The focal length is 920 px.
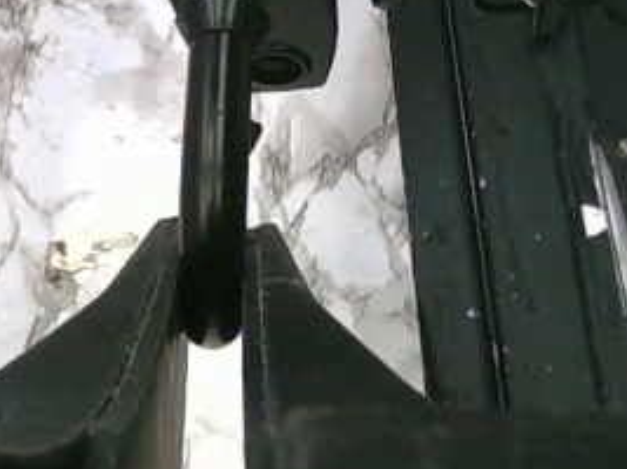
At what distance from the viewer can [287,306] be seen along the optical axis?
10.7cm

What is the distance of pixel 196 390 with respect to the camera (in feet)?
1.378

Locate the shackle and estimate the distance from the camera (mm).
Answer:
(210, 123), 128 mm

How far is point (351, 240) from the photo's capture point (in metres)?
0.444

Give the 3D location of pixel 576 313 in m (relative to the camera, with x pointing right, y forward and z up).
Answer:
(0.121, 0.441, -0.035)

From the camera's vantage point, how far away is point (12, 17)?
47.0 centimetres

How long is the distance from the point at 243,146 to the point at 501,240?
0.335 m

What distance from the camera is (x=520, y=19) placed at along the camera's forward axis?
19.06 inches

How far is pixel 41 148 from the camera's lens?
450 millimetres

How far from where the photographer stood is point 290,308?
0.352 feet

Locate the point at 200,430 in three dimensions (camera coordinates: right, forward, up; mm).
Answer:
(-50, 416, -86)

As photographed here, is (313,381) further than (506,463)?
Yes

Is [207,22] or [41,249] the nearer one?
[207,22]

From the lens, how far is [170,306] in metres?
0.120

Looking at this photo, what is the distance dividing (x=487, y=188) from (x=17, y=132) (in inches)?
9.26

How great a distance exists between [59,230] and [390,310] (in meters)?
0.161

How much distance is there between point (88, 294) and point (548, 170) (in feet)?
0.759
